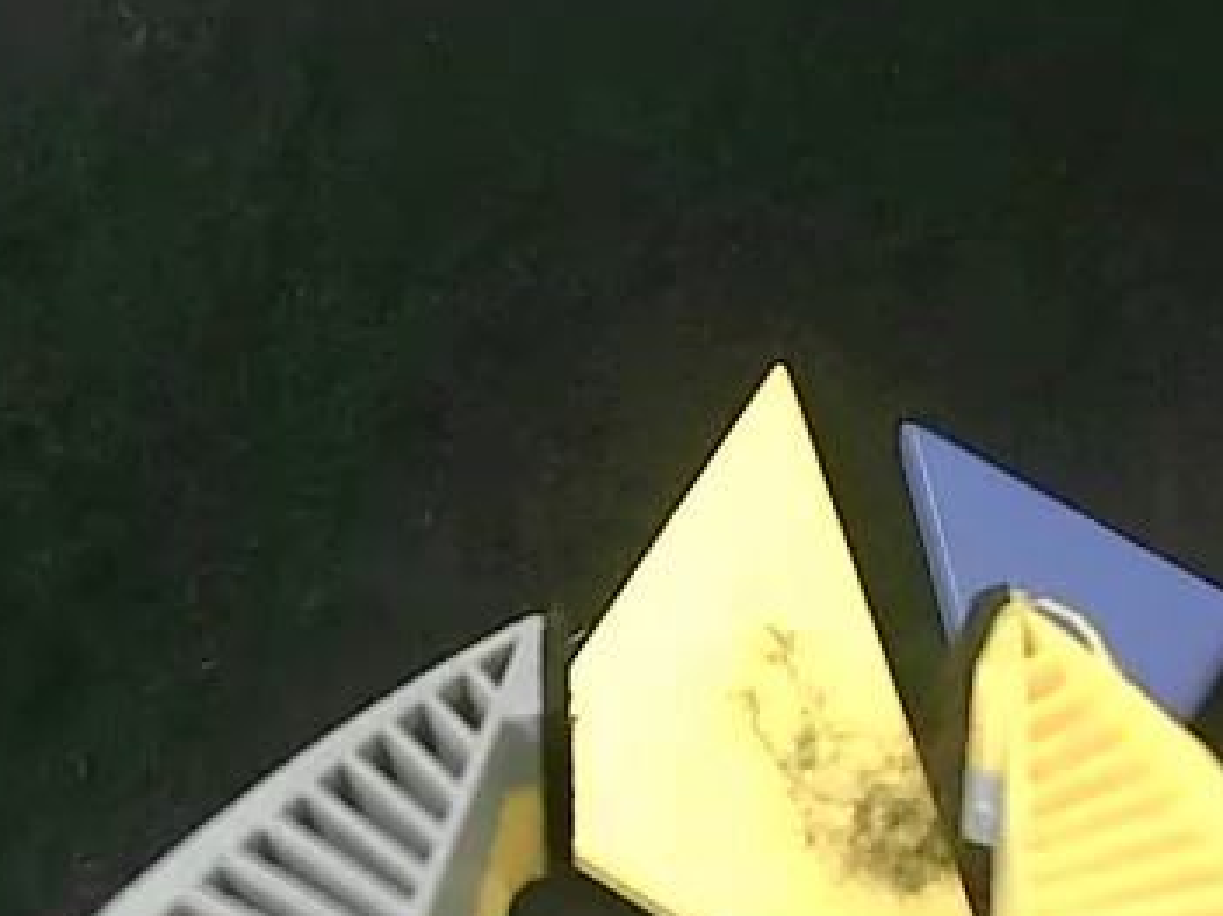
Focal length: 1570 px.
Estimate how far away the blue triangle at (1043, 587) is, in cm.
17.7
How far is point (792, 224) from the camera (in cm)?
22.8
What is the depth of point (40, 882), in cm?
18.6
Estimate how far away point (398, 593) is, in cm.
20.2
